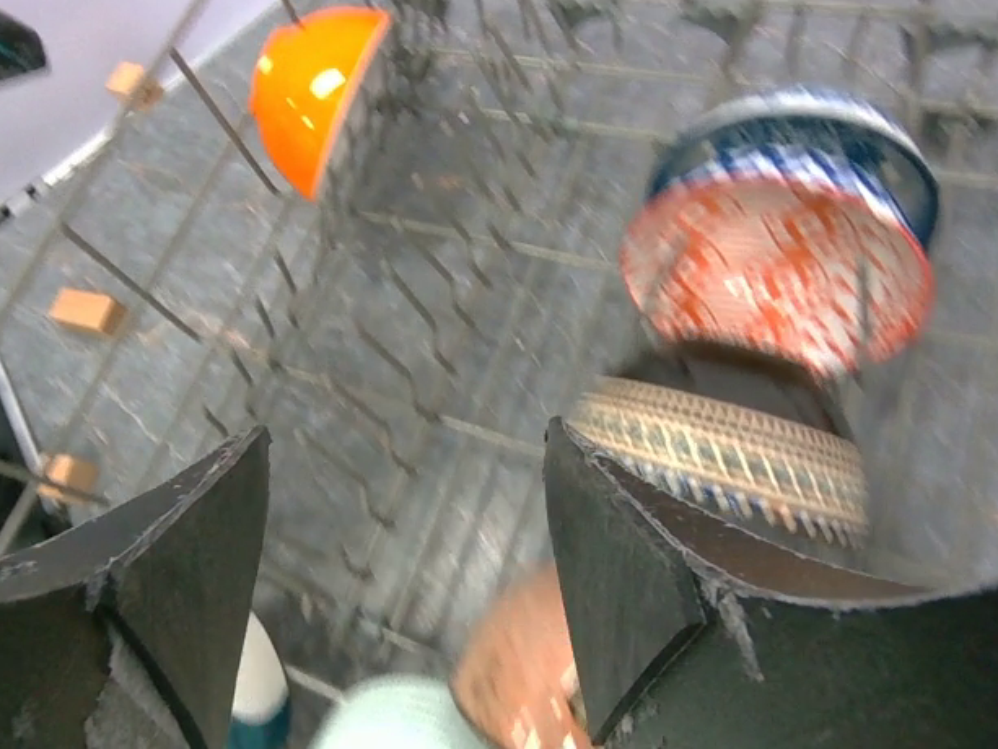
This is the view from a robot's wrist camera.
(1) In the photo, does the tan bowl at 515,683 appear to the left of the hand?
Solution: No
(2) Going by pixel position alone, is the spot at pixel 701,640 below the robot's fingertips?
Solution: Yes.
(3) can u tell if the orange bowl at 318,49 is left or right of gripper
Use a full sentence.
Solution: The side of the gripper that the orange bowl at 318,49 is on is the left.
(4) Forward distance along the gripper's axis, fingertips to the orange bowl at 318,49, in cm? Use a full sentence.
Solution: In the pointing direction, the distance still to close between the jaws and the orange bowl at 318,49 is 28.4 cm.
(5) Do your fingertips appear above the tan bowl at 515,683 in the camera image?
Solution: Yes.
